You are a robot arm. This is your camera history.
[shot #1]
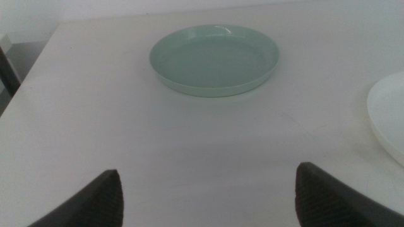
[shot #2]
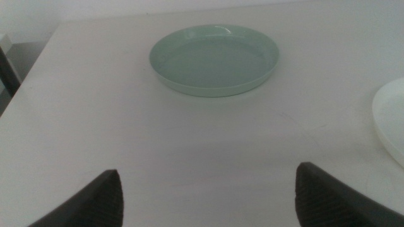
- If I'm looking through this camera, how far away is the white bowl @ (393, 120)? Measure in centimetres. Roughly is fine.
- 31 centimetres.
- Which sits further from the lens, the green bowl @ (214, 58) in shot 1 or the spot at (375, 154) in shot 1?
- The green bowl @ (214, 58) in shot 1.
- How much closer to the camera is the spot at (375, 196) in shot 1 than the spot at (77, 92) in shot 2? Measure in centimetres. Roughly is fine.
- 15 centimetres.
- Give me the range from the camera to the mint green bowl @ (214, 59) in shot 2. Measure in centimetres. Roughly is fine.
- 43 centimetres.
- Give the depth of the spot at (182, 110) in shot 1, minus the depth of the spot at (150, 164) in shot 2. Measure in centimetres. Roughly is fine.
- 6 centimetres.
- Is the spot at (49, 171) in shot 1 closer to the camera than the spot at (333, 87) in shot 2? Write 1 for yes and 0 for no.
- 1
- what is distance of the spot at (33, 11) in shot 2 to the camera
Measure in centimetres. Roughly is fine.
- 57 centimetres.
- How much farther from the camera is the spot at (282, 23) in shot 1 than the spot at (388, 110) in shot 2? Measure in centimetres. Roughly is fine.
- 20 centimetres.
